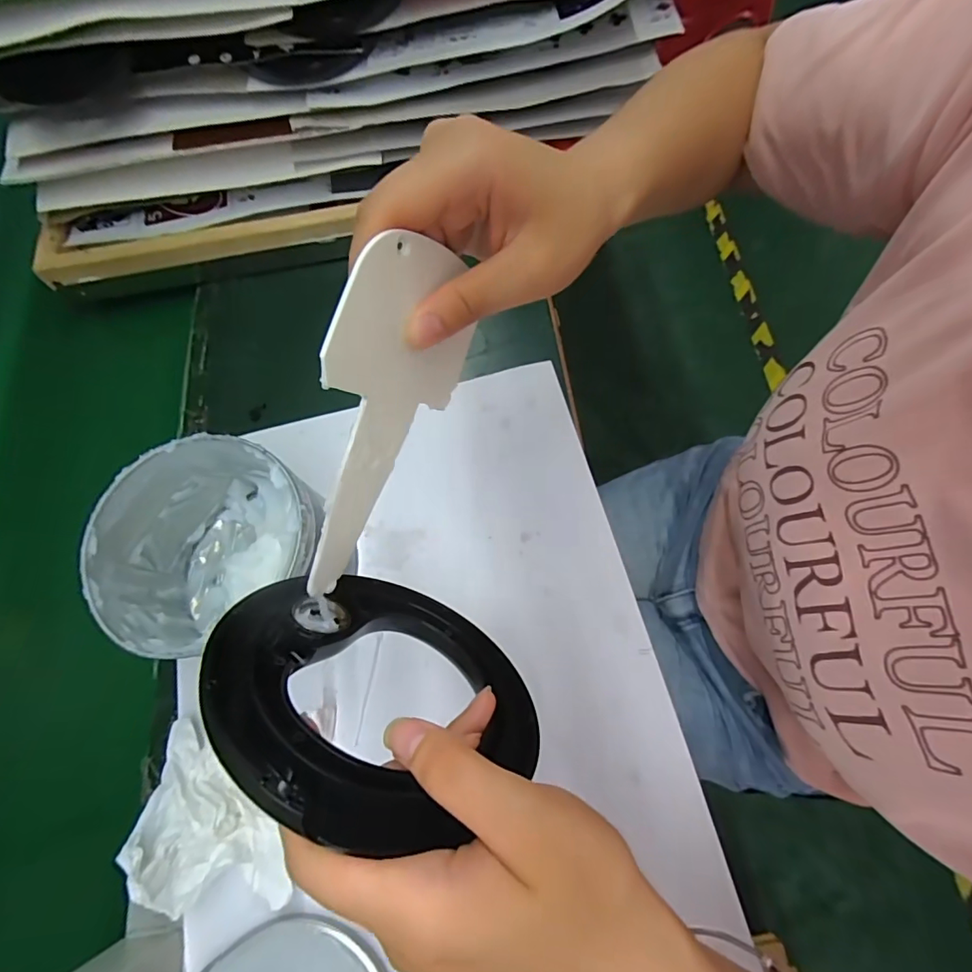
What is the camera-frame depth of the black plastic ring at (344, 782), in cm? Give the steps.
Edges: (201, 716), (537, 716)
Actual size parallel to the image plane ≈ 13.9 cm
Size in pixels = 537 - 201 = 336 px
Focal length ≈ 490 px
Distance from the camera = focal length × actual size / size in pixels = 490 × 13.9 / 336 = 20.3 cm
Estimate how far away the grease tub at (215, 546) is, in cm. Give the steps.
Edges: (91, 615), (288, 467)
Actual size parallel to the image plane ≈ 16.4 cm
Size in pixels = √((288 - 91)² + (615 - 467)²) = 246 px
Distance from the camera = focal length × actual size / size in pixels = 490 × 16.4 / 246 = 32.7 cm
